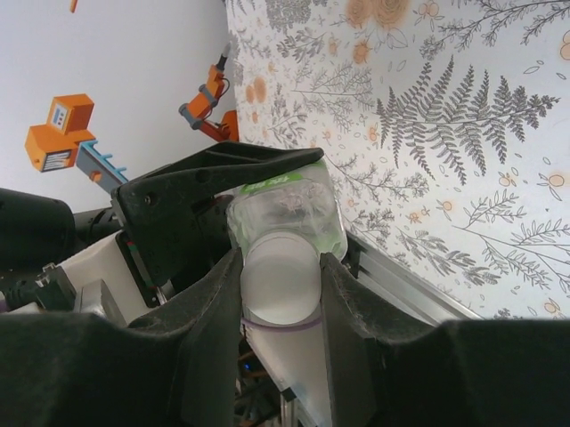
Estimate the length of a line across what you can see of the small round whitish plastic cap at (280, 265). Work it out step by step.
Real size ~ 3.6 cm
Edges: (280, 231), (280, 324)
Size in pixels = 324 - 231 = 93 px
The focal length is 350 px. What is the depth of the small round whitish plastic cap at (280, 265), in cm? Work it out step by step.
Depth = focal length * real size / size in pixels = 350 * 3.6 / 93 = 13.5 cm
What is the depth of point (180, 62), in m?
0.633
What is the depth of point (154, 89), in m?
0.627
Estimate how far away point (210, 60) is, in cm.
66.0
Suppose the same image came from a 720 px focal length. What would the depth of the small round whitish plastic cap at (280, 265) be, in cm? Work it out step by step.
Depth = focal length * real size / size in pixels = 720 * 3.6 / 93 = 27.9 cm
